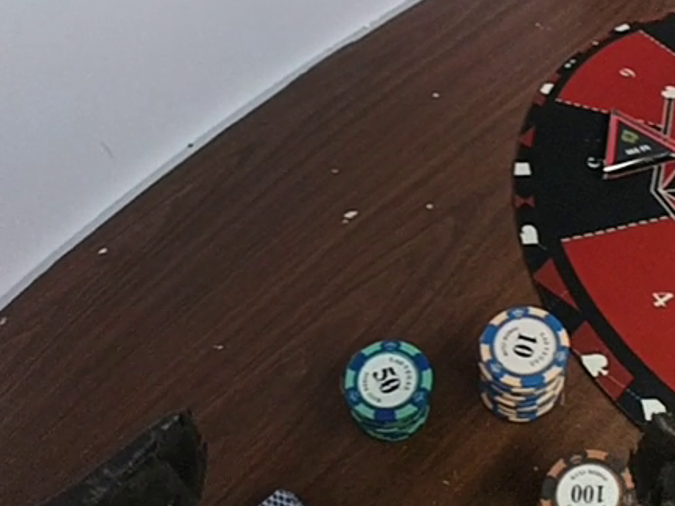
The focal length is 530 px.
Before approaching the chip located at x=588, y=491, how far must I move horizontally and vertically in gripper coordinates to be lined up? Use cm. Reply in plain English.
To center the chip located at x=588, y=491 on the tool axis, the gripper moves 7.0 cm right and 10.6 cm down.
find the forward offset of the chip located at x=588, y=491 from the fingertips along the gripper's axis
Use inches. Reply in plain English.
For the fingertips to be even with the chip located at x=588, y=491, the arm must advance 2.0 in.
